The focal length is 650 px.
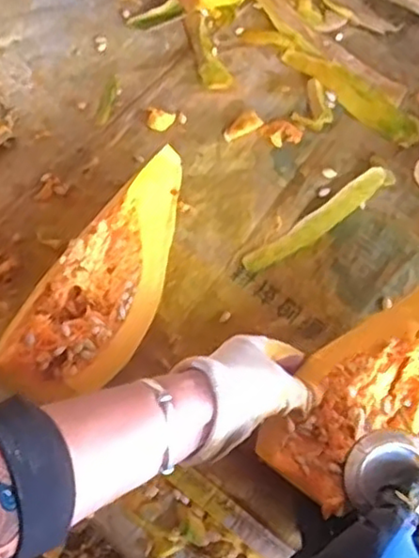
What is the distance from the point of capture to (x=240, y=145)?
0.637 m

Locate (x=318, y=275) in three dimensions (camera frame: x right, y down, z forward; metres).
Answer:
(0.096, 0.000, 0.584)

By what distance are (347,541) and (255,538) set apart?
10.9 cm

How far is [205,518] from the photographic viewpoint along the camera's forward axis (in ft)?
1.562

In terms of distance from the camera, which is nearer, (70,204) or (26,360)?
(26,360)

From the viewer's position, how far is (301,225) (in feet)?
1.975

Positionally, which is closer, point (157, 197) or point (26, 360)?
point (26, 360)

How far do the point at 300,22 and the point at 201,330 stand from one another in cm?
35.1

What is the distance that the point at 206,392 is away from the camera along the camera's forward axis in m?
0.407

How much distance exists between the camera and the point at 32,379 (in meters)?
0.459

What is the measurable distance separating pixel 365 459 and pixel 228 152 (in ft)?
1.065

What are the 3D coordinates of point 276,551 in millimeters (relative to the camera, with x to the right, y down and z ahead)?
(50, 202, 459)

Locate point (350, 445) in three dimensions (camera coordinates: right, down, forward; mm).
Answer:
(99, 118, 448)

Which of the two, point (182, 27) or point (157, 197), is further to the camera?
point (182, 27)

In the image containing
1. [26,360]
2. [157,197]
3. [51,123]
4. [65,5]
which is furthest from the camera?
[65,5]

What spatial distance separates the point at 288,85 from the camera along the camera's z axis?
67.2 cm

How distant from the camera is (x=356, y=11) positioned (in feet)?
2.373

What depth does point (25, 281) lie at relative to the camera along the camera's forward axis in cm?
55.6

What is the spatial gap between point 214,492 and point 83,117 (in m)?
0.376

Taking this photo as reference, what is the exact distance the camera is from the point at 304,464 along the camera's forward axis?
1.485 feet

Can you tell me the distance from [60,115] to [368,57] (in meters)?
0.309

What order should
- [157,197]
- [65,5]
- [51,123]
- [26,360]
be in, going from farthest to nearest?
[65,5], [51,123], [157,197], [26,360]

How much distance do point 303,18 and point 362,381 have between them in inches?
15.83
